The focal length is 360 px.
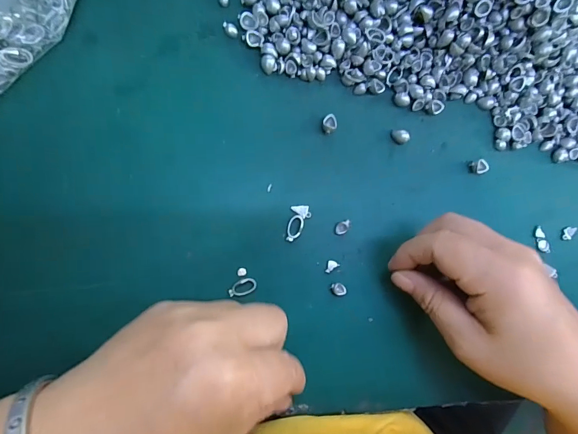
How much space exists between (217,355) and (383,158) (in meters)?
0.17

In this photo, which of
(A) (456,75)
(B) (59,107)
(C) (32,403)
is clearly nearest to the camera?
(C) (32,403)

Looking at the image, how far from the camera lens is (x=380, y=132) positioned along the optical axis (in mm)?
256

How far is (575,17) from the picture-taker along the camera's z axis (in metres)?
0.25

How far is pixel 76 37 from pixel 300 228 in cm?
18.5

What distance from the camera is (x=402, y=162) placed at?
0.841 ft

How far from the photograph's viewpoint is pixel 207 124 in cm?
24.0

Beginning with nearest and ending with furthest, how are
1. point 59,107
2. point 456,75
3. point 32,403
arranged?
1. point 32,403
2. point 59,107
3. point 456,75

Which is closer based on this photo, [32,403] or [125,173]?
[32,403]

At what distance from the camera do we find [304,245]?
0.24 metres

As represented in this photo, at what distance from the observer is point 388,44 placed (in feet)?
0.84

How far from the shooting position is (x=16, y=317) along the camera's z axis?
0.720 ft

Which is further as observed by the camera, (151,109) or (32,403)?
(151,109)

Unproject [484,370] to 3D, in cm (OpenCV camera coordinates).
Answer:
(10.6, 8.3, 19.1)

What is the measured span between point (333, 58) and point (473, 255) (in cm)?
15.9

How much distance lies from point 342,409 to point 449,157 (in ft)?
0.63

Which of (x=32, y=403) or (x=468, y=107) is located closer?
(x=32, y=403)

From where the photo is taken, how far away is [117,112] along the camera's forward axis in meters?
0.24

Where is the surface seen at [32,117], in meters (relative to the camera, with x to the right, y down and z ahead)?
(-0.158, -0.061, 0.230)

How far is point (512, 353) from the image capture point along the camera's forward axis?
17.7cm

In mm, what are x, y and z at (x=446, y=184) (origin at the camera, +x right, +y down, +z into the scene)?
(115, -24, 259)

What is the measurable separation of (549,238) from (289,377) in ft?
0.75

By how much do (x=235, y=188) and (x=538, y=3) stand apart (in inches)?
9.43
